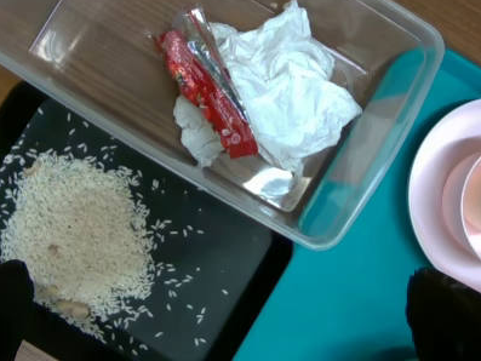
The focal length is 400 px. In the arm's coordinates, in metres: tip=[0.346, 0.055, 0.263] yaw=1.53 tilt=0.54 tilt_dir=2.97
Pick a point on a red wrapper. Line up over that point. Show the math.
Red wrapper: pixel (187, 41)
Where the gripper would land: (198, 203)
Gap right in the image ≈ -0.013 m
Gap up in the image ≈ 0.136 m
Image right, in the arm's axes = (cos(yaw), sin(yaw)) = (cos(1.53), sin(1.53)) = (0.041, 0.999)
Image up, in the arm's axes = (-sin(yaw), cos(yaw)) = (-0.999, 0.041)
Move = gap right × image right + gap up × image up = -0.013 × (0.041, 0.999) + 0.136 × (-0.999, 0.041) = (-0.136, -0.007) m
Target = tip + move = (0.346, 0.055) + (-0.136, -0.007) = (0.210, 0.048) m
Length of the move = √((-0.136)² + (-0.007)²) = 0.136 m
Already lined up (within 0.02 m)? 0.136 ≥ 0.02, so no
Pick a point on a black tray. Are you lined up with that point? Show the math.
Black tray: pixel (240, 256)
Where the gripper would land: (198, 203)
Gap right in the image ≈ 0.039 m
Gap up in the image ≈ -0.047 m
Image right, in the arm's axes = (cos(yaw), sin(yaw)) = (cos(1.53), sin(1.53)) = (0.041, 0.999)
Image up, in the arm's axes = (-sin(yaw), cos(yaw)) = (-0.999, 0.041)
Move = gap right × image right + gap up × image up = 0.039 × (0.041, 0.999) + (-0.047) × (-0.999, 0.041) = (0.049, 0.037) m
Target = tip + move = (0.346, 0.055) + (0.049, 0.037) = (0.395, 0.092) m
Length of the move = √(0.049² + 0.037²) = 0.061 m
Lined up (within 0.02 m)? 0.061 ≥ 0.02, so no
